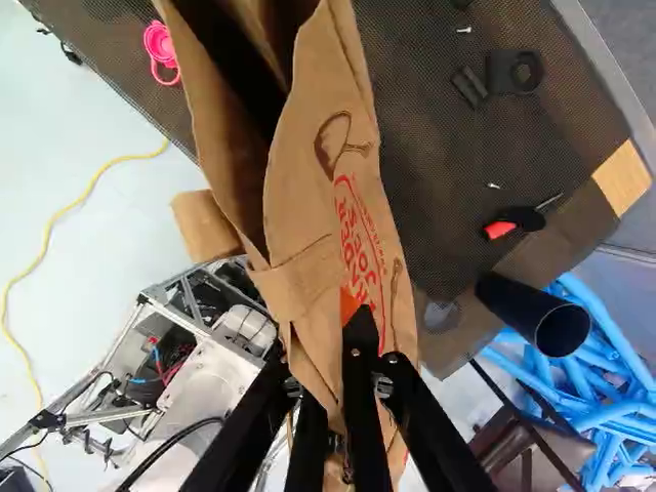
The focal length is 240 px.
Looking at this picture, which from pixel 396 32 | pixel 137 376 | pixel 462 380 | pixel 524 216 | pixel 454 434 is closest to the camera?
pixel 454 434

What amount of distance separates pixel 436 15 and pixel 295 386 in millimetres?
560

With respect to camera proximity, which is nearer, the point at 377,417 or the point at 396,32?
the point at 377,417

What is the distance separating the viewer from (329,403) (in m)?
0.11

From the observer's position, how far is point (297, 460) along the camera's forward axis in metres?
0.08

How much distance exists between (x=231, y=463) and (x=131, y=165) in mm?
1332

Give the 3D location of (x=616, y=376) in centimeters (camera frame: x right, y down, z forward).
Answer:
(147.0, 63.8, 123.5)

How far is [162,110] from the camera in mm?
408

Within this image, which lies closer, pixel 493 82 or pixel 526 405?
pixel 493 82

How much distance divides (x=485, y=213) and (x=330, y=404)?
489 mm

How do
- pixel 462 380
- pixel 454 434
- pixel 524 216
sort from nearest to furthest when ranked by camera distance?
1. pixel 454 434
2. pixel 524 216
3. pixel 462 380

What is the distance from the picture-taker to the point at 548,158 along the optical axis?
0.45 metres

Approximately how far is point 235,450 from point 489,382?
126.8 centimetres

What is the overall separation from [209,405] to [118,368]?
35.1cm

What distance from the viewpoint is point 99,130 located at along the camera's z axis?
3.217 feet

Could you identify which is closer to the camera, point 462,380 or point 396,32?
point 396,32

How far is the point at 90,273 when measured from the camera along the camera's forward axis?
1.12m

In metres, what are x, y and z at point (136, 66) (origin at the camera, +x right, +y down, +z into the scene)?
(-0.332, -0.314, 0.392)

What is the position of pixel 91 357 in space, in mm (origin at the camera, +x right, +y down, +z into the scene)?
(-1251, 516, 1214)

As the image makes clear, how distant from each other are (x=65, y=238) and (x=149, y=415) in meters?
0.96

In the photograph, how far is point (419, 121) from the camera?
1.404ft

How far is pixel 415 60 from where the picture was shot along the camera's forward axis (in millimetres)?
405

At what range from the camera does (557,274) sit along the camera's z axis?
0.51 metres
